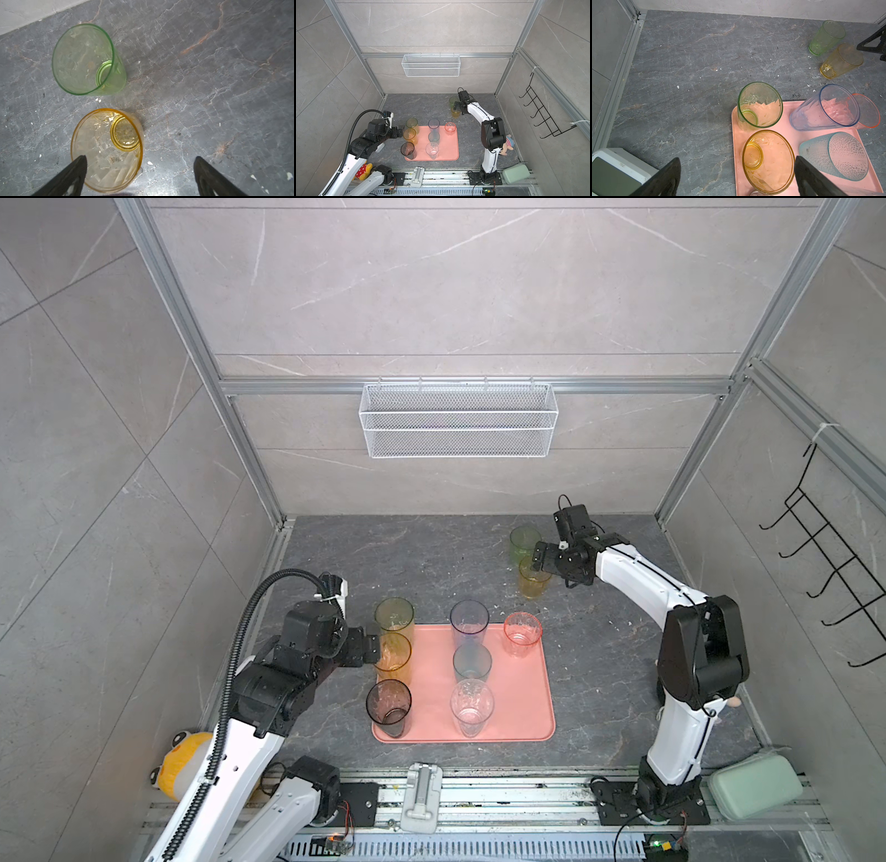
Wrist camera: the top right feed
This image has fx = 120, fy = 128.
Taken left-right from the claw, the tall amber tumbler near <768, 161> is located 7.1 cm to the right.
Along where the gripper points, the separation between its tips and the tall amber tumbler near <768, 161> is 11.7 cm.
